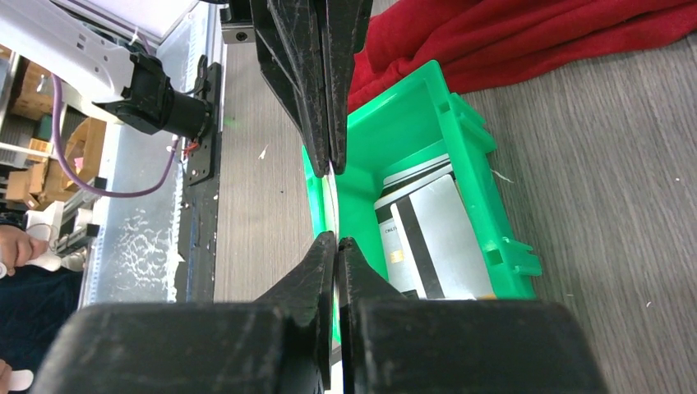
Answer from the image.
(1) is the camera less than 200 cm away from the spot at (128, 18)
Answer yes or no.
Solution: yes
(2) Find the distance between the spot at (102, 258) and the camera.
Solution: 76.7 cm
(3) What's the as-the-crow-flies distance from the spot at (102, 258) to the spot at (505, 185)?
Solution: 83.5 cm
